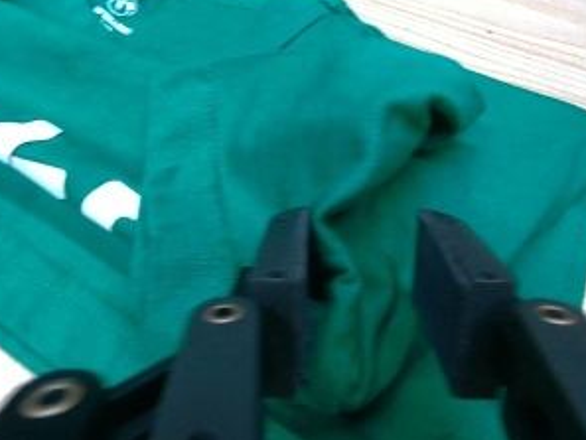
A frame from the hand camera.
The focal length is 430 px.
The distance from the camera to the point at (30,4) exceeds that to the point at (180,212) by 7.0 cm.
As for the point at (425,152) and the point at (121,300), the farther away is the point at (425,152).
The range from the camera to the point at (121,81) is 15.8 cm.
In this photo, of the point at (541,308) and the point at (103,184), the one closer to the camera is the point at (541,308).
